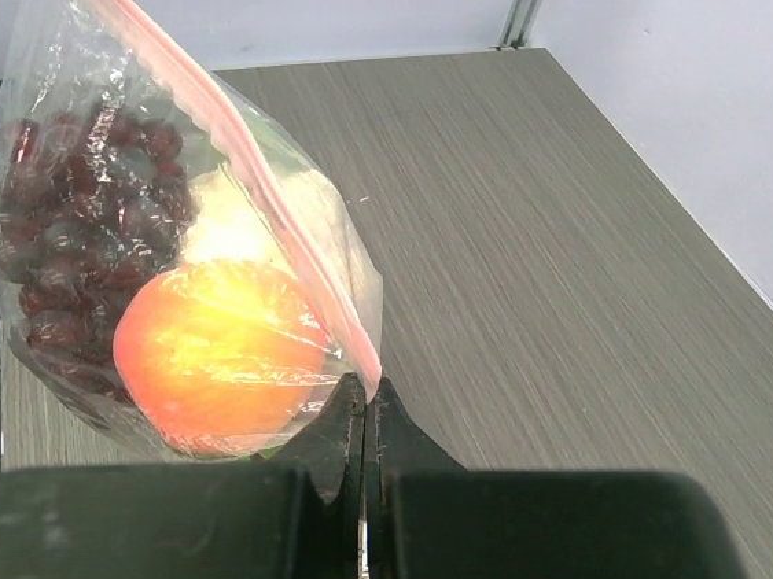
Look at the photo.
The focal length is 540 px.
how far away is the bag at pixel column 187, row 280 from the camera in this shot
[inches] I'd say 7.3 in.
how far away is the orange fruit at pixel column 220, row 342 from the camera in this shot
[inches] I'd say 6.9 in.
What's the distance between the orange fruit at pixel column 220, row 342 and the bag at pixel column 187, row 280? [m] Around 0.027 m.
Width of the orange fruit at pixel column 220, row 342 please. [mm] Approximately 68 mm.
